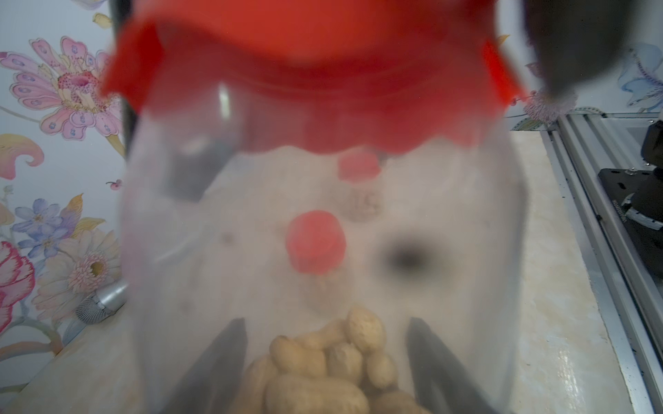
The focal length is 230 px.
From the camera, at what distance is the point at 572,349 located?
253mm

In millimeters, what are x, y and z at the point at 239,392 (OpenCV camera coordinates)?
(-99, 198, 257)

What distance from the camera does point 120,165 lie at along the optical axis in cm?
41.7

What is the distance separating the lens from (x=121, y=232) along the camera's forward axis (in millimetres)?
425

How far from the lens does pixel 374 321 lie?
22.2cm

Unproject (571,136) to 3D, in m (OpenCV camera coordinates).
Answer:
(0.518, -0.129, 0.494)

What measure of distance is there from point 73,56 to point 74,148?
0.13 m

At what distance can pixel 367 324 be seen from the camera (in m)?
0.20

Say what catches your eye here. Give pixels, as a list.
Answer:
- tilted jar (215, 251)

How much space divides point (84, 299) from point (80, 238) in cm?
9.7

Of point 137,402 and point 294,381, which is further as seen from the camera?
point 137,402

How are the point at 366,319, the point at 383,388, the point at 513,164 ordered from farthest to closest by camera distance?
the point at 513,164 > the point at 366,319 > the point at 383,388

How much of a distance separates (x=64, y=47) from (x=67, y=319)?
395 millimetres

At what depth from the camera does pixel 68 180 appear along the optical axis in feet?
1.19

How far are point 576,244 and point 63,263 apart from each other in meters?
0.78

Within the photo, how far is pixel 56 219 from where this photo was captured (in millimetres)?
354

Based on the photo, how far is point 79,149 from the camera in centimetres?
36.9

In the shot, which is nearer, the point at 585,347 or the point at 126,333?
the point at 585,347
